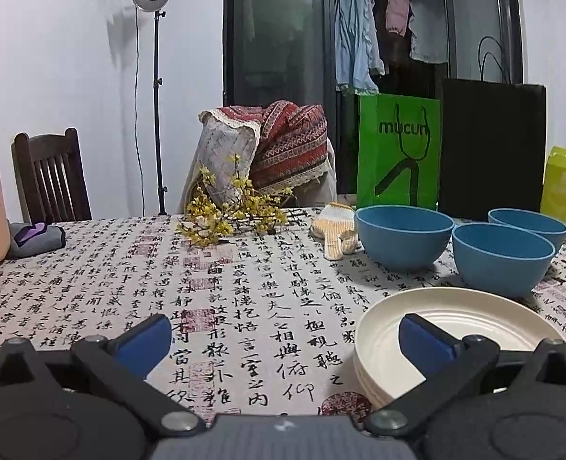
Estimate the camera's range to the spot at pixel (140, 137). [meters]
The depth is 1.802m.
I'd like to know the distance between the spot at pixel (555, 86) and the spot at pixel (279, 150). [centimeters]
It comes to 276.9cm.
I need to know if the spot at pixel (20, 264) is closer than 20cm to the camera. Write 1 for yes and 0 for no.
0
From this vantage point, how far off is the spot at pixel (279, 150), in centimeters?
128.4cm, roughly.
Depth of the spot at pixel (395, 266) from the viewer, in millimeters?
Around 495mm.
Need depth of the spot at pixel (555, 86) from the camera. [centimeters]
Depth: 226.5cm.
